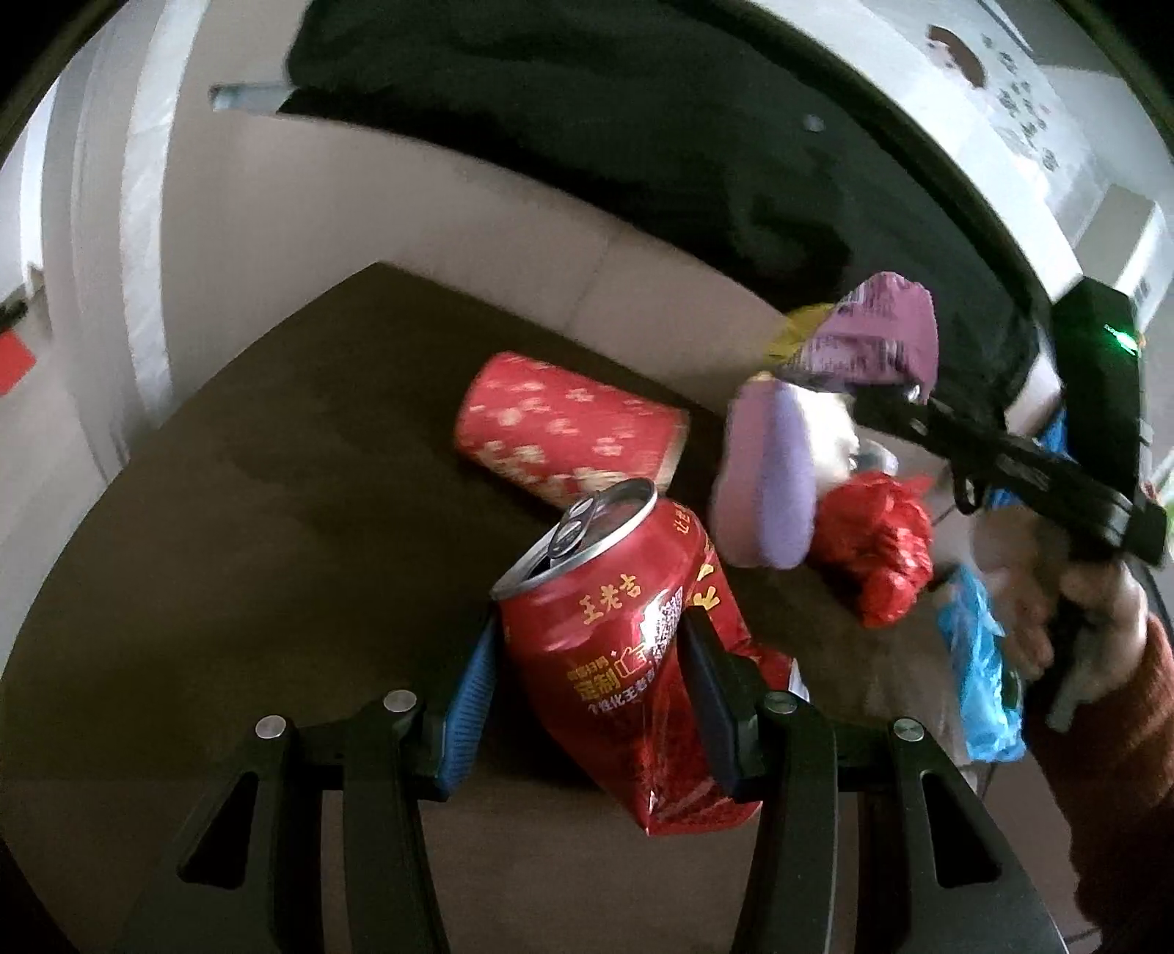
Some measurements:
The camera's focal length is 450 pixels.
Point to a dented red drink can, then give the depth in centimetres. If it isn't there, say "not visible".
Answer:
(624, 632), 9 centimeters
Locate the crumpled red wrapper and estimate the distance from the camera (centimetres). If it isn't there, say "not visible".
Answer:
(881, 544), 25 centimeters
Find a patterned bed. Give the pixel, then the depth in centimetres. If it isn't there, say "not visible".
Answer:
not visible
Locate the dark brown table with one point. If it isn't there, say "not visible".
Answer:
(257, 514)
